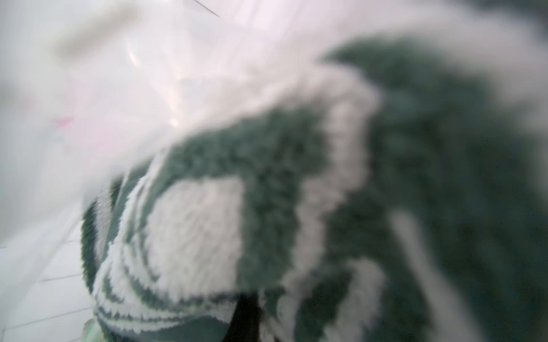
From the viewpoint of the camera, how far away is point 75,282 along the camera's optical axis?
0.52m

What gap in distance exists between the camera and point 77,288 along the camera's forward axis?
1.684ft

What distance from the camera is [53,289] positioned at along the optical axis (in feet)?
1.60

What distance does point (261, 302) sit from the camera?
7.6cm

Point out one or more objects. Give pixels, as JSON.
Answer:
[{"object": "towel", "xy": [207, 225]}]

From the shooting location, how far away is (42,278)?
482 mm

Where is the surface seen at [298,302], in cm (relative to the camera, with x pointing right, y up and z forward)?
(1.2, -4.6, 7.1)

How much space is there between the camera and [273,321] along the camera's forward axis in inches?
2.81

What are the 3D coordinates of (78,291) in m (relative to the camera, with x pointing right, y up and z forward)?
(-0.504, -0.303, 0.512)

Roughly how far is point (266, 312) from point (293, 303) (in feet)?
0.04

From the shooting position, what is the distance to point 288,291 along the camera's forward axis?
72 millimetres

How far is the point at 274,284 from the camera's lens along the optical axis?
7.2cm
